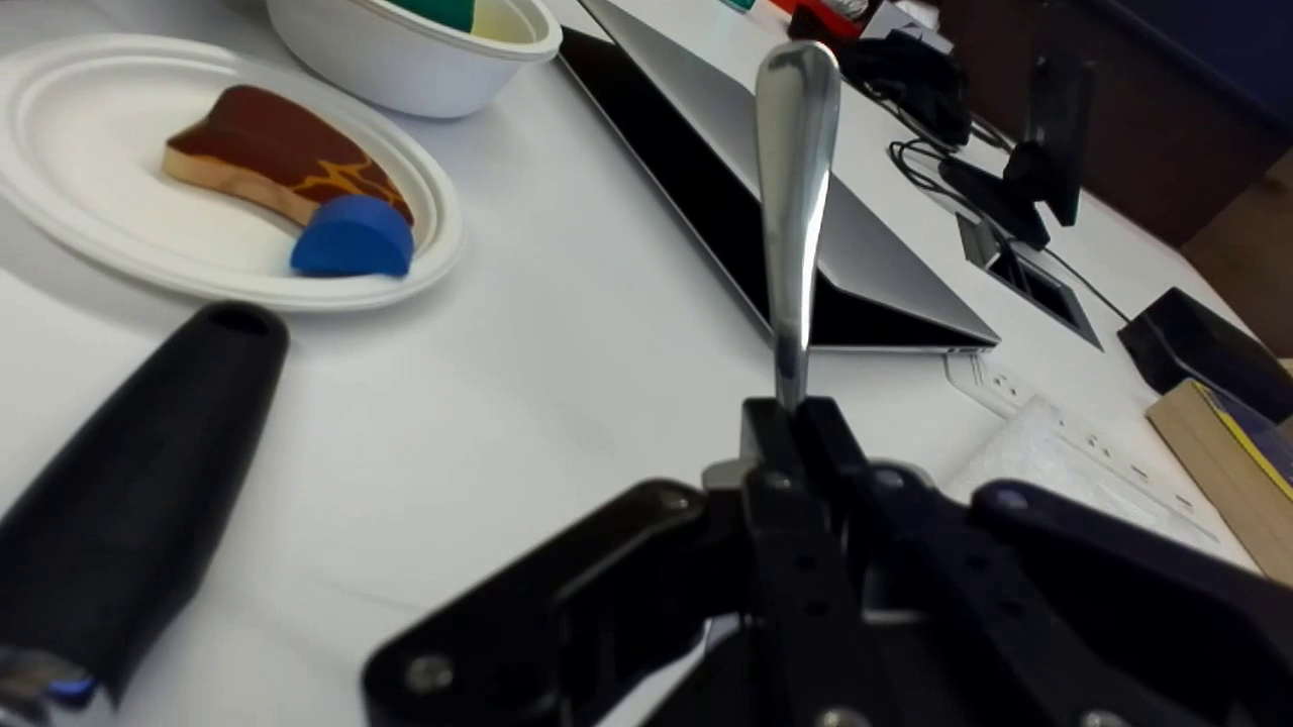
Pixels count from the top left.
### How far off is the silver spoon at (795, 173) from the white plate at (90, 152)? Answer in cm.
approximately 22.7 cm

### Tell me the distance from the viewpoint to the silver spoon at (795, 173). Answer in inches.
approximately 6.7 in

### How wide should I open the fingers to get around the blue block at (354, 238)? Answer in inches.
approximately 1.4 in

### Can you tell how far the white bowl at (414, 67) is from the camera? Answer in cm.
approximately 33.4 cm

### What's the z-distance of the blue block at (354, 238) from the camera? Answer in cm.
approximately 23.9 cm

